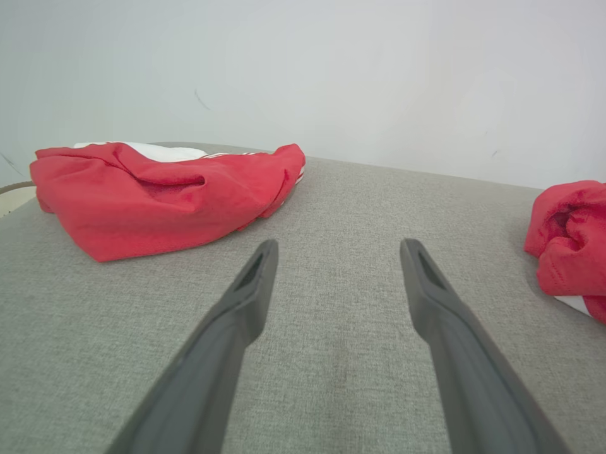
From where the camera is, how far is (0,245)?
0.249 m

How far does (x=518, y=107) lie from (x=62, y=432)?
66.8cm

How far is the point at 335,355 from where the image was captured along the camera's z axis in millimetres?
174

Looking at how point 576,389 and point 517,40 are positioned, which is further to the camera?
point 517,40

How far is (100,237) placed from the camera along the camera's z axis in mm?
218

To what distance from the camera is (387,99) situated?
516 mm

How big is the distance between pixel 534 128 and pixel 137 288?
2.100 feet

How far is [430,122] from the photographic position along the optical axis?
527 mm

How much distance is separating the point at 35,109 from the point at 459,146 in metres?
0.799

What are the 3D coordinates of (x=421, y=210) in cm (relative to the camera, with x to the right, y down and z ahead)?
(11.9, -1.7, 30.0)

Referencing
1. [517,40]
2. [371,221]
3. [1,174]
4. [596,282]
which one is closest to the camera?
[596,282]

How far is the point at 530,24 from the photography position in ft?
1.405

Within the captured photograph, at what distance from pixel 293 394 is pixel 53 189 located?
0.214 m

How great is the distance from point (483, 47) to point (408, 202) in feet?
1.147

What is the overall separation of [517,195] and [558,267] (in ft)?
0.666

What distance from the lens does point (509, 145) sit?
530mm

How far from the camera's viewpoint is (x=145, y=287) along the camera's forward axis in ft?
0.687

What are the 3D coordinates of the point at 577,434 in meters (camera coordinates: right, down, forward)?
(0.140, 0.108, 0.141)

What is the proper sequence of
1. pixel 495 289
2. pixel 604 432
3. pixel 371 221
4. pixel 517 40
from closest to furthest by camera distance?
pixel 604 432 < pixel 495 289 < pixel 371 221 < pixel 517 40

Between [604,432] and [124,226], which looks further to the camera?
[124,226]

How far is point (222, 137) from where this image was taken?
59.0 centimetres

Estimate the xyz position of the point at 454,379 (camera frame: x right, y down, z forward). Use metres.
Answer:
(0.032, 0.033, 0.063)

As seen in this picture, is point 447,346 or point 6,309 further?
point 6,309
